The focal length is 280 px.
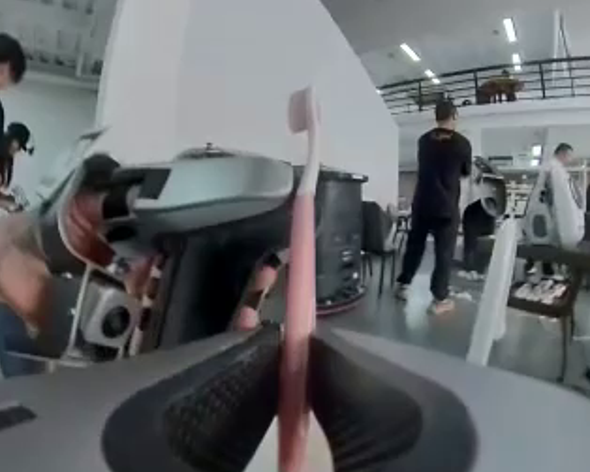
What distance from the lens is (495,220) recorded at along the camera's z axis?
2411 millimetres

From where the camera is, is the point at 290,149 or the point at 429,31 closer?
the point at 290,149

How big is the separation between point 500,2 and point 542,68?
200.8cm

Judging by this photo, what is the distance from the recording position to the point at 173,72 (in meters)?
0.828

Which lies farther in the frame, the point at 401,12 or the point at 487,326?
the point at 401,12

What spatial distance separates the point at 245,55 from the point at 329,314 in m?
2.078

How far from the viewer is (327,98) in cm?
273.7

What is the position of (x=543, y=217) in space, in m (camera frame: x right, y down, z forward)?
(1.202, -0.053, 1.106)

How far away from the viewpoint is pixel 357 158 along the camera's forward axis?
3.262m

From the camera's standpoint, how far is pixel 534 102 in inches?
149.17

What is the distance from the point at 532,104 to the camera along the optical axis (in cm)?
381.7

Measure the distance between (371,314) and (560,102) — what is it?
5.152 m

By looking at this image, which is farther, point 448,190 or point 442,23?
point 442,23

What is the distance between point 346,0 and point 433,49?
2.737m

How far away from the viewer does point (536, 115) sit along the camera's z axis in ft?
12.758

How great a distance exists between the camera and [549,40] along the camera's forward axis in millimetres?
4388

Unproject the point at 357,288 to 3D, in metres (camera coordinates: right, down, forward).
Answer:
(0.479, 0.410, 2.156)

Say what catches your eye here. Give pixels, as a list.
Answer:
- toothbrush [299,260]
